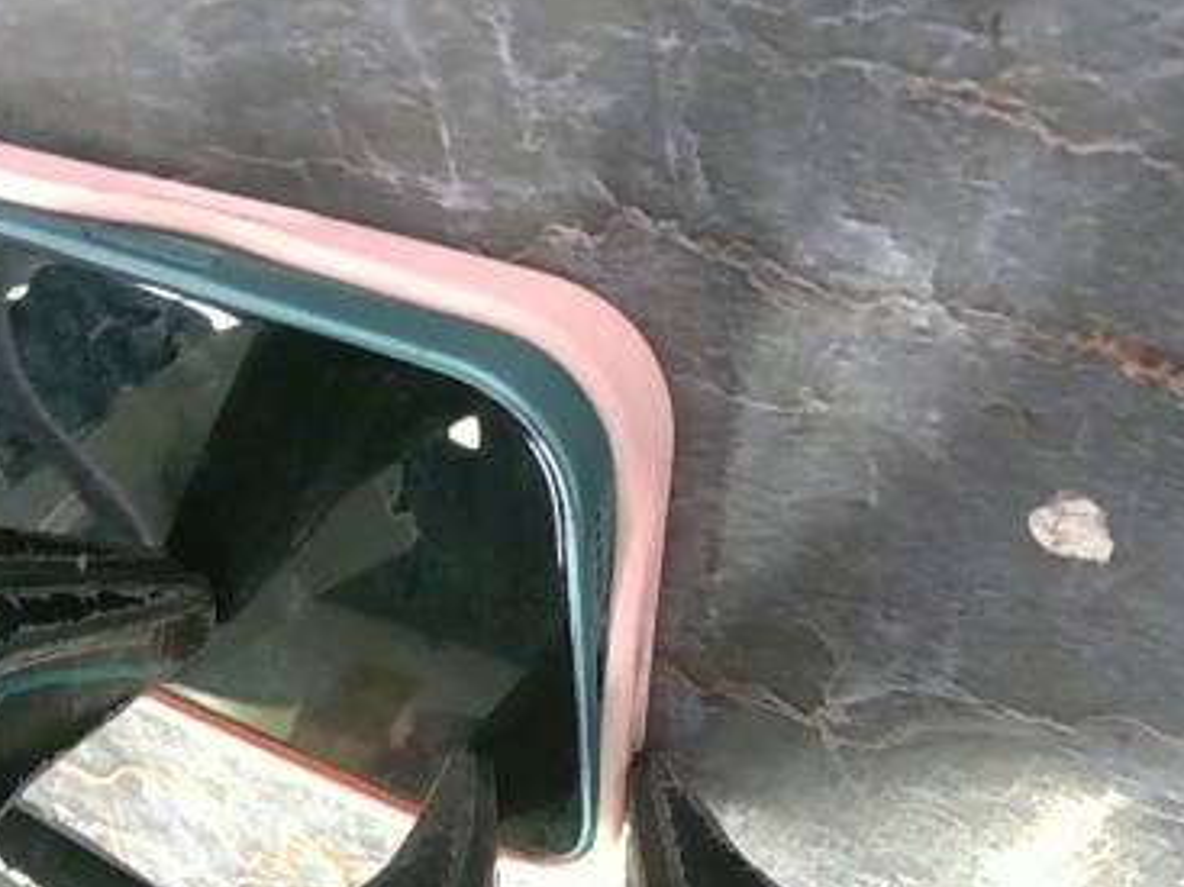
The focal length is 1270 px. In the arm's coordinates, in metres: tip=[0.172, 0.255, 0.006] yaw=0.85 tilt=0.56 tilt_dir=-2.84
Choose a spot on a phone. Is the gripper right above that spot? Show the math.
Phone: at (214, 414)
Where the gripper would land: (573, 772)
Error right in the image: about -0.038 m
Error up in the image: about 0.042 m
Image right, in the arm's axes = (cos(yaw), sin(yaw)) = (cos(0.85), sin(0.85)) = (0.660, 0.751)
Image up, in the arm's axes = (-sin(yaw), cos(yaw)) = (-0.751, 0.660)
Move = error right * image right + error up * image up = -0.038 * (0.660, 0.751) + 0.042 * (-0.751, 0.660) = (-0.057, -0.001) m
Target = tip + move = (0.172, 0.255) + (-0.057, -0.001) = (0.115, 0.254) m
Distance to move = sqrt((-0.057)^2 + (-0.001)^2) = 0.057 m
Lined up (within 0.02 m)? 0.057 >= 0.02, so no
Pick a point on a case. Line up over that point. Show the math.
Case: at (630, 511)
Where the gripper would land: (573, 772)
Error right in the image: about 0.009 m
Error up in the image: about 0.041 m
Image right, in the arm's axes = (cos(yaw), sin(yaw)) = (cos(0.85), sin(0.85)) = (0.660, 0.751)
Image up, in the arm's axes = (-sin(yaw), cos(yaw)) = (-0.751, 0.660)
Move = error right * image right + error up * image up = 0.009 * (0.660, 0.751) + 0.041 * (-0.751, 0.660) = (-0.025, 0.034) m
Target = tip + move = (0.172, 0.255) + (-0.025, 0.034) = (0.147, 0.289) m
Distance to move = sqrt((-0.025)^2 + 0.034^2) = 0.042 m
Lined up to begin with (within 0.02 m)? 0.042 >= 0.02, so no
